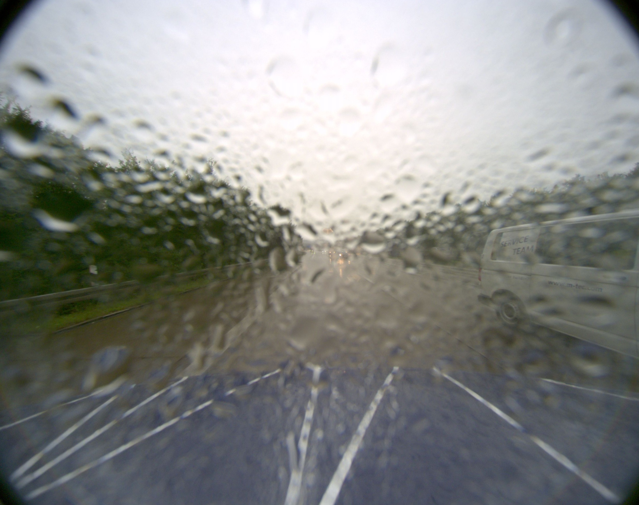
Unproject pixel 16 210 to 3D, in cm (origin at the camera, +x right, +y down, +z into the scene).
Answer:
(-987, -144, 728)

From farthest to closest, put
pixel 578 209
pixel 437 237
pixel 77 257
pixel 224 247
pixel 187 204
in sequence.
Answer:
pixel 437 237 → pixel 578 209 → pixel 224 247 → pixel 187 204 → pixel 77 257

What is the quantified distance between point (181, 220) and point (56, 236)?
10354 millimetres

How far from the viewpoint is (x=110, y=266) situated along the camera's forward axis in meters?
9.93

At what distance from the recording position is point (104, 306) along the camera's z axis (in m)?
6.51

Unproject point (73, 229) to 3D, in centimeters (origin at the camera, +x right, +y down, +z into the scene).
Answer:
(-940, -95, 852)

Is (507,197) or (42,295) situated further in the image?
(507,197)

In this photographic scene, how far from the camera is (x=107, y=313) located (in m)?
6.12

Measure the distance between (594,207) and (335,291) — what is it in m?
44.2

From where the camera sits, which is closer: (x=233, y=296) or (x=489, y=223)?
(x=233, y=296)

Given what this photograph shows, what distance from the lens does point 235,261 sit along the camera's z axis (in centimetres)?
2568

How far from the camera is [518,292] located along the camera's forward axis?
3723 mm

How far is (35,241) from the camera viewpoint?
24.3 feet

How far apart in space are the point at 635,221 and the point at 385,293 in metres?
23.3

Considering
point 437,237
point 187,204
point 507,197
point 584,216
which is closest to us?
point 187,204

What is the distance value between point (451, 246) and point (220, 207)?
18753mm

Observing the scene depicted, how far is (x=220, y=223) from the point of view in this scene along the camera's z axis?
21410mm

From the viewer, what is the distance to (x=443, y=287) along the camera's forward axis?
6081 millimetres

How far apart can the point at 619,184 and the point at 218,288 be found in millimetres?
57173

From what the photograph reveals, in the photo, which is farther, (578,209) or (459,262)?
(578,209)

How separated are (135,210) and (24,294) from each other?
17.3 feet

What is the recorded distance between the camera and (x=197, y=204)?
54.9 feet

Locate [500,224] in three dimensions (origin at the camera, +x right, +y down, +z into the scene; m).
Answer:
(39.12, -6.75, 48.80)
